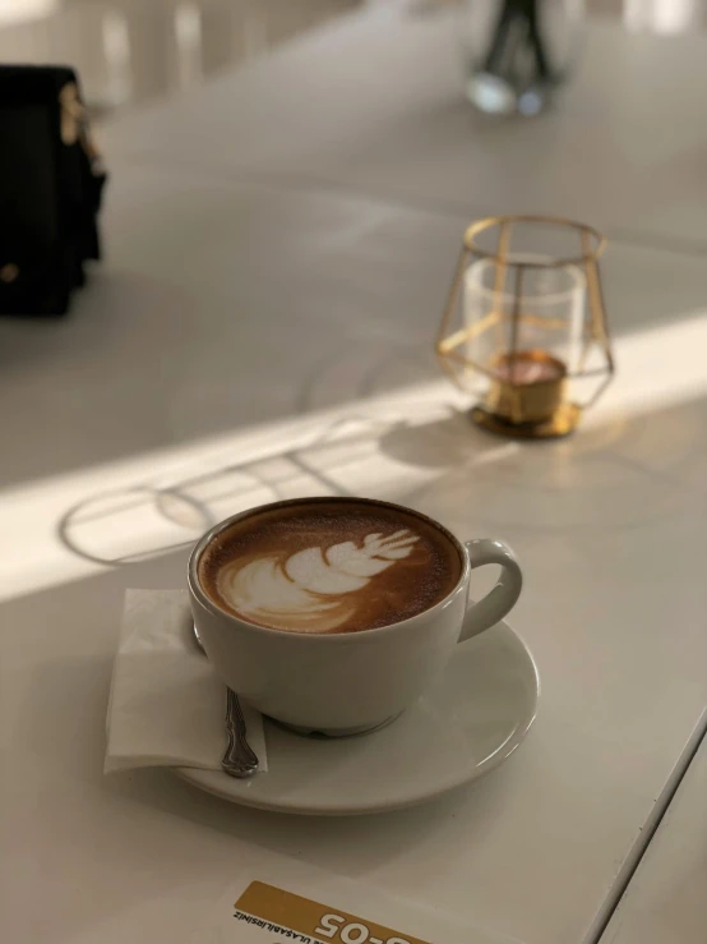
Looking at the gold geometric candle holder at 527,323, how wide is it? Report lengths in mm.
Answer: 91 millimeters
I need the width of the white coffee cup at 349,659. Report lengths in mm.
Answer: 115 millimeters
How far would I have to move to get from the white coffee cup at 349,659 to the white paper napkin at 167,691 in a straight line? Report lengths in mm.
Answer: 92 millimeters
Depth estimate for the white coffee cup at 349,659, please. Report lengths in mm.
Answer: 695 millimeters
